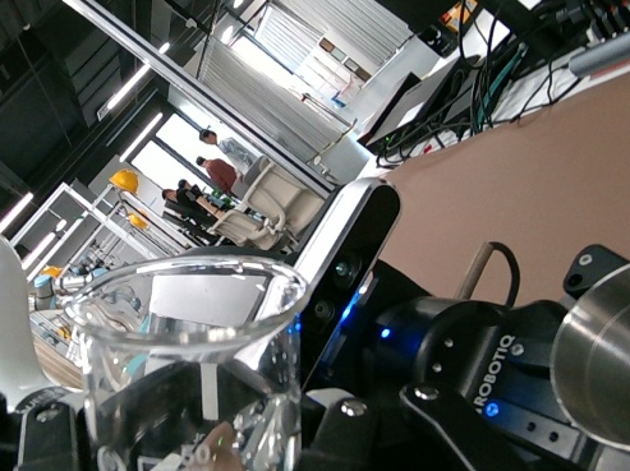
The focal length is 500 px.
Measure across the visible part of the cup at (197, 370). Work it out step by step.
True size: about 4.5 cm
Edges: (83, 370), (298, 370)
Size in the image = 298 - 83 = 215 px
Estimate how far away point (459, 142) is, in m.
0.827
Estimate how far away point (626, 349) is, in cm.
14.9
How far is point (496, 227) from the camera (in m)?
0.548
